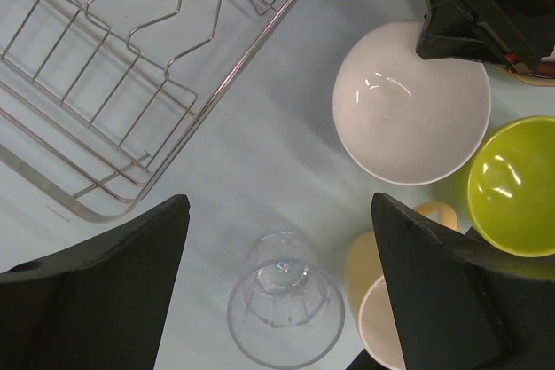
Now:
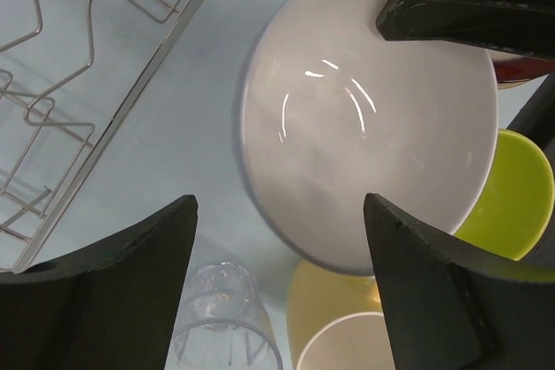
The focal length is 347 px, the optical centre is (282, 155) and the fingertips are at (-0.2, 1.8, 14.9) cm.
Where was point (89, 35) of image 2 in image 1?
[216, 15]
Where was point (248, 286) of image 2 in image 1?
[308, 254]
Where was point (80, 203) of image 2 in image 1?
[175, 165]
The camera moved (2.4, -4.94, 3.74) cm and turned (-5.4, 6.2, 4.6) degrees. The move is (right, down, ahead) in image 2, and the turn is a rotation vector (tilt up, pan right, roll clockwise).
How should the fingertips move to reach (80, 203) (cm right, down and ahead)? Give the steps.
Same point in image 1: (175, 165)
Lens distortion: small
Corrected for the turn = (175, 165) rotated by (5.4, -6.2, -4.6) degrees = (132, 142)
Parallax in y = 142 − 203 = -61 px
Pixels from centre = 142 − 155 = -13 px
Depth = (focal length × move down − pixels from centre × move ahead) ÷ parallax = (347 × (-4.94) − (-13) × 3.74) ÷ (-61) = (-1714.18 − (-48.62)) ÷ (-61) = -1665.56 ÷ (-61) = 27.3 cm
Right of the camera ≈ -16.1 cm
Down from the camera ≈ 3.9 cm
Offset = (right, down, depth) − fingertips = (-16.1, 3.9, 27.3) − (-0.2, 1.8, 14.9) = (-15.9, 2.1, 12.4) cm
Would the fingertips close on that exact spot? no
